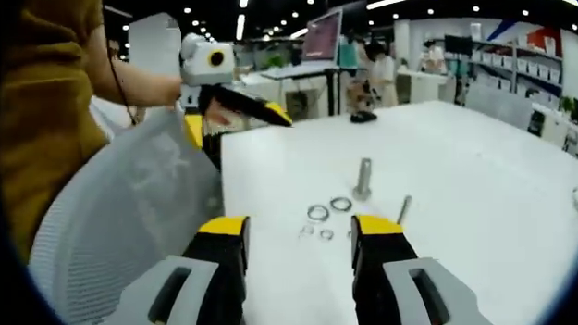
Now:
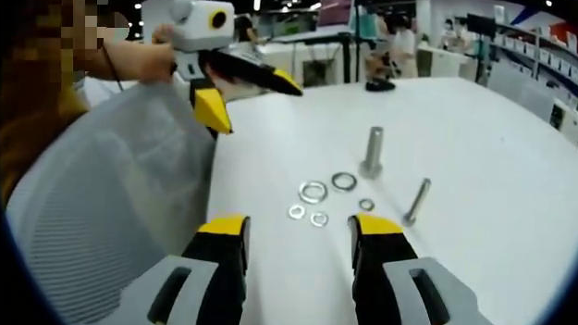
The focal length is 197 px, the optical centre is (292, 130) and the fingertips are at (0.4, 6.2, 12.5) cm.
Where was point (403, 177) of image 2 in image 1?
[391, 197]
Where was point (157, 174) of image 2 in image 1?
[170, 200]
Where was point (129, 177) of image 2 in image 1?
[146, 203]
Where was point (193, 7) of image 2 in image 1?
[198, 47]
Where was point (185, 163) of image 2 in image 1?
[192, 189]
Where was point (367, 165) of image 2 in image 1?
[359, 190]
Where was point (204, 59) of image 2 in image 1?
[208, 93]
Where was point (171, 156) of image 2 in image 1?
[180, 182]
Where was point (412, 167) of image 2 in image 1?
[398, 188]
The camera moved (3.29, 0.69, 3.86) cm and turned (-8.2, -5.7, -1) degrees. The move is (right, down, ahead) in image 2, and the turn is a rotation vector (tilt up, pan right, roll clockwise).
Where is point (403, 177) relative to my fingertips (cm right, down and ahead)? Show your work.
In image 1: (391, 197)
Lens distortion: too large to triangulate
Depth ≈ 23.0 cm
Right of the camera ≈ 15.0 cm
Down from the camera ≈ 6.3 cm
Offset = (right, down, depth) - fingertips = (15.0, 6.3, 23.0) - (0.4, 6.2, 12.5) = (14.6, 0.1, 10.5) cm
Would the fingertips close on that exact spot? no
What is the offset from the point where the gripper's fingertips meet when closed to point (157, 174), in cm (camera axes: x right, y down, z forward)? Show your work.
In image 1: (170, 200)
Lens distortion: too large to triangulate
Depth ≈ 21.8 cm
Right of the camera ≈ -18.5 cm
Down from the camera ≈ 6.0 cm
Offset = (right, down, depth) - fingertips = (-18.5, 6.0, 21.8) - (0.4, 6.2, 12.5) = (-18.9, -0.2, 9.3) cm
Would the fingertips close on that exact spot? no
